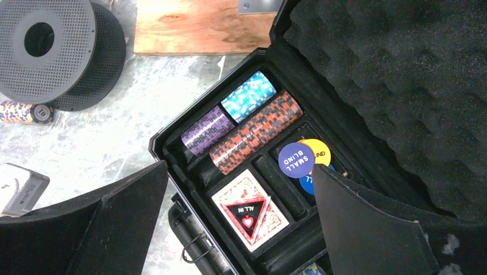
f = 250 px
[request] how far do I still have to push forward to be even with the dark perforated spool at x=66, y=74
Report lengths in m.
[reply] 0.216 metres.
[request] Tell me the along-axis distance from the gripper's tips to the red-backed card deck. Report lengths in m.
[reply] 0.046 metres.
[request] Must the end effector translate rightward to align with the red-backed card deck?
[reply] Yep.
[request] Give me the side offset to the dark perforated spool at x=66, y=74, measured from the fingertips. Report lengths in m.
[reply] Left: 0.258 metres.
